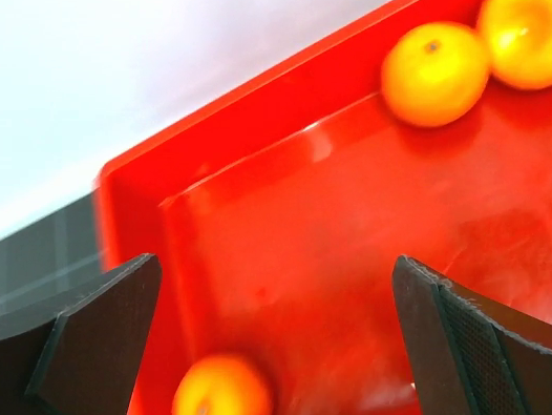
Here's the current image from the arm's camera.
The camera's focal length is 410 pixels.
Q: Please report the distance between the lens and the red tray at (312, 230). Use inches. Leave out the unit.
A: 14.2
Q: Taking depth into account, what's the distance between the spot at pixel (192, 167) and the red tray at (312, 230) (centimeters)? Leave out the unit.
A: 13.2
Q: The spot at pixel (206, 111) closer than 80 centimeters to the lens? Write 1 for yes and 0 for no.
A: 1
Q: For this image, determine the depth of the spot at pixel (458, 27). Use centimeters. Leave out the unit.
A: 29.6
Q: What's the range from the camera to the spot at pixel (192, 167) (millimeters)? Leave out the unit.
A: 398
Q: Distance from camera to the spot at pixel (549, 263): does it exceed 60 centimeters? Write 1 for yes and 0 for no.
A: 0
